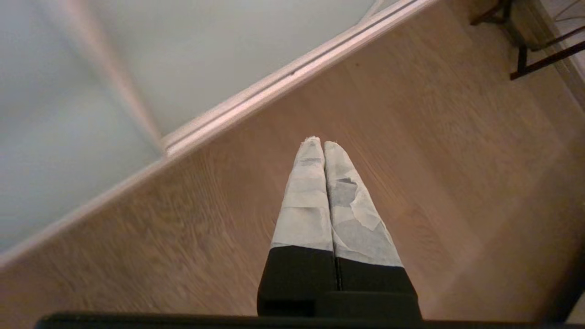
Please tell me whether the spot at pixel [226, 175] or the spot at pixel [59, 93] is farther from the camera. Use a full sentence.
Answer: Between the spot at pixel [226, 175] and the spot at pixel [59, 93], the one lying at greater depth is the spot at pixel [226, 175].
Which has the lower depth value, the spot at pixel [23, 244] or the spot at pixel [287, 128]? Use a full sentence.
Answer: Comparing the spot at pixel [23, 244] and the spot at pixel [287, 128], the smaller distance from the camera belongs to the spot at pixel [23, 244].
What depth does the camera see the spot at pixel [152, 136] at? I need it in metres. Tell me briefly.
Answer: The depth of the spot at pixel [152, 136] is 0.571 meters.
the spot at pixel [198, 299] further from lens than the spot at pixel [430, 164]
Yes or no?
Answer: No.
In the actual world, the spot at pixel [59, 93] is how far from the spot at pixel [430, 164]? I need it in metres. Use a full sentence.
Answer: The direct distance between the spot at pixel [59, 93] and the spot at pixel [430, 164] works out to 1.126 meters.
